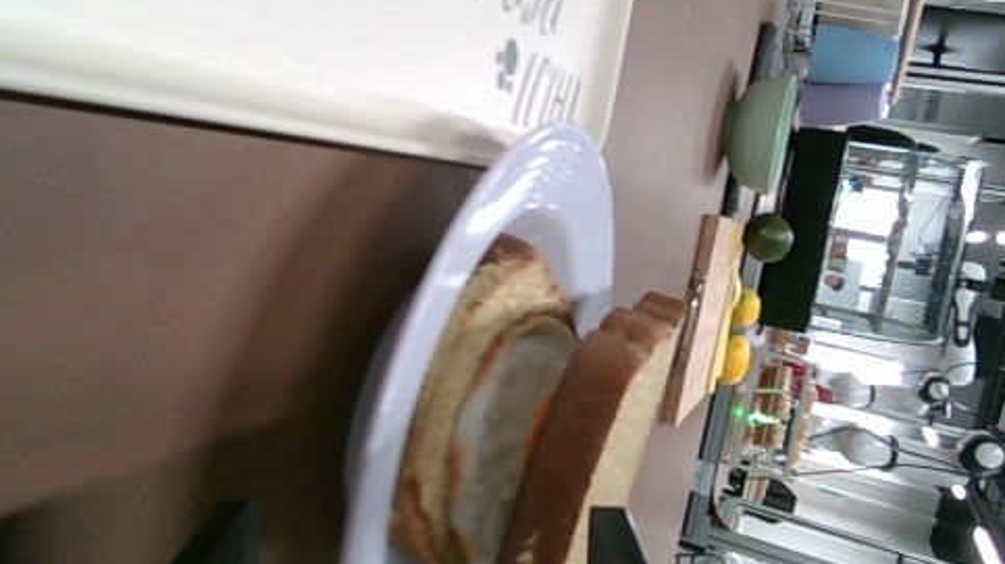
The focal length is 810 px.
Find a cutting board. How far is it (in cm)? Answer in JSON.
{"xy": [712, 288], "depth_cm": 91.9}
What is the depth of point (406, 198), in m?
0.243
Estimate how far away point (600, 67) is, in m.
0.381
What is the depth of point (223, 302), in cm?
17.8
